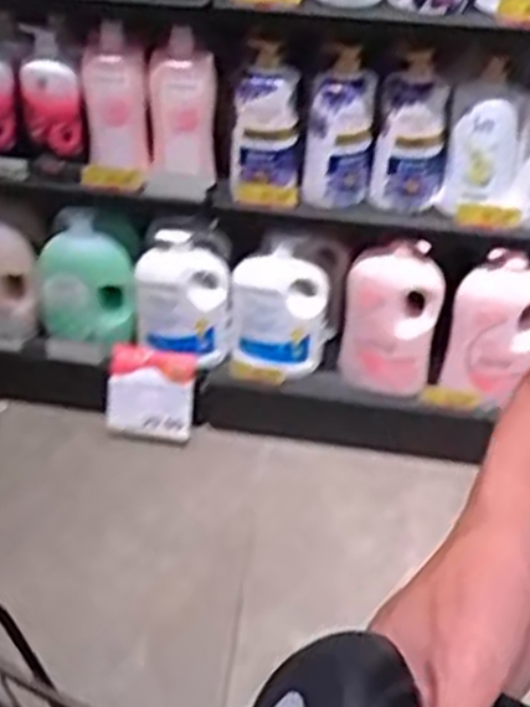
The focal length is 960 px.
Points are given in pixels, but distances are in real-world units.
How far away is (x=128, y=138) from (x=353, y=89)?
0.351m

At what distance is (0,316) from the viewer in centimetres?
167.9

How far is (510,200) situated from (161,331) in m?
0.616

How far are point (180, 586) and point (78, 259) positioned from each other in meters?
0.555

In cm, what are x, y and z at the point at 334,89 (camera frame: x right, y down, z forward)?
(10.1, -37.7, 135.3)

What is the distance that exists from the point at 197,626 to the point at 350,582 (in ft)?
0.831

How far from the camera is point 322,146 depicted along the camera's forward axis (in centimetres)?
141.0

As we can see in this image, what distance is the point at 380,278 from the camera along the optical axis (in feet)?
5.095

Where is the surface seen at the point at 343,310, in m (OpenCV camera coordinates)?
(0.133, -0.075, 1.664)

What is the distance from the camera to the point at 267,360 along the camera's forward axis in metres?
1.696

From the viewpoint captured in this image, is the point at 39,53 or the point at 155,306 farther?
the point at 155,306

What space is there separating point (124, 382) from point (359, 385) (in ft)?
1.342

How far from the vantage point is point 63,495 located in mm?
1684

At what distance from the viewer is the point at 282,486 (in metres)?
1.700

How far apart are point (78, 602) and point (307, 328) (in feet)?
1.857

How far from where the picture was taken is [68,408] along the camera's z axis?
1792 millimetres

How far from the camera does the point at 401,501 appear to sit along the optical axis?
1681 millimetres

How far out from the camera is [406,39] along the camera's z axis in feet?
4.447

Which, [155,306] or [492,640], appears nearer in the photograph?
[492,640]

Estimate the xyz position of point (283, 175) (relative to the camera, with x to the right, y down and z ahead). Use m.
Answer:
(0.029, -0.275, 1.468)

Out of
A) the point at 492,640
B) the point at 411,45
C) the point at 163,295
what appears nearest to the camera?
the point at 492,640

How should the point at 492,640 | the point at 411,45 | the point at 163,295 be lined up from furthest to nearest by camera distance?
the point at 163,295 > the point at 411,45 > the point at 492,640

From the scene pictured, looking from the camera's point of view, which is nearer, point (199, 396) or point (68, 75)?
point (68, 75)
